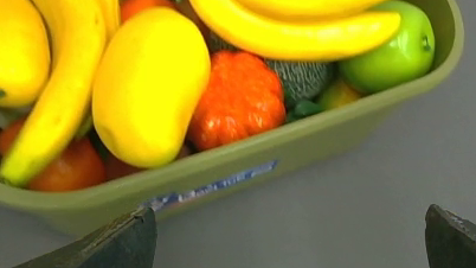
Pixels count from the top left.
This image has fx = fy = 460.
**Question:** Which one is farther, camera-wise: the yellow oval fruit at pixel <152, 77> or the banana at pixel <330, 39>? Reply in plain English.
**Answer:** The banana, I'd say.

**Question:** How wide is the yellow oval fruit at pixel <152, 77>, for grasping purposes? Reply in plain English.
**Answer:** 61 millimetres wide.

